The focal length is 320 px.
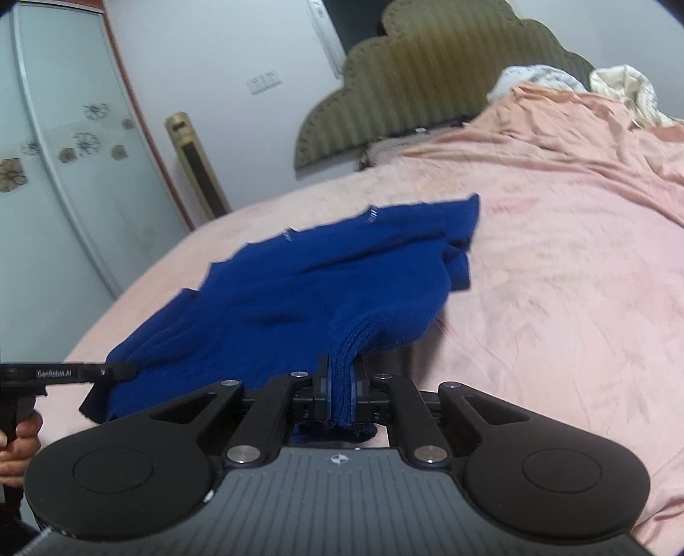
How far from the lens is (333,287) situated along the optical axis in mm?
338

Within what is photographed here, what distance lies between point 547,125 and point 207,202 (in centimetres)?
148.9

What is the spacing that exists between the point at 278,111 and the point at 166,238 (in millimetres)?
922

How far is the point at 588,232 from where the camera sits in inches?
10.87

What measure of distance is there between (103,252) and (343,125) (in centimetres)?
131.1

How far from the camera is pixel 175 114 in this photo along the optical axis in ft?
4.196

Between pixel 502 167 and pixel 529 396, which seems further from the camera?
pixel 502 167

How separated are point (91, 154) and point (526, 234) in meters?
1.647

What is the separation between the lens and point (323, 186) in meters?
0.885

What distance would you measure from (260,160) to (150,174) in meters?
0.655

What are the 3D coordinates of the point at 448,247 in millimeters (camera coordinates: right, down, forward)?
(120, -44, 332)

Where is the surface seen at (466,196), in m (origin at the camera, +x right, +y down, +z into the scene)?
(0.204, -0.146, 0.466)

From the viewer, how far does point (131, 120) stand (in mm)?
1368

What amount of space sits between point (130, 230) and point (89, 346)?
951 mm

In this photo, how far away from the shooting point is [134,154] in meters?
1.384

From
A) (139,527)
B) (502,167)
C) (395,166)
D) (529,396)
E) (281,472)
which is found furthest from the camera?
(395,166)

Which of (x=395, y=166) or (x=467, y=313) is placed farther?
(x=395, y=166)

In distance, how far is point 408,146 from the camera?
119.5 centimetres

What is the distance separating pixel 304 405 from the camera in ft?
0.298

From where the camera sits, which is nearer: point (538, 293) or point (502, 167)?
point (538, 293)

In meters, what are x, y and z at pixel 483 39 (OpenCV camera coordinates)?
(0.794, -1.353, 1.210)

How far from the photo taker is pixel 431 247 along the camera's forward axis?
35.0 centimetres

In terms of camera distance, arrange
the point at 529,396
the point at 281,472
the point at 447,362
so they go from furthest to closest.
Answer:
the point at 447,362, the point at 529,396, the point at 281,472
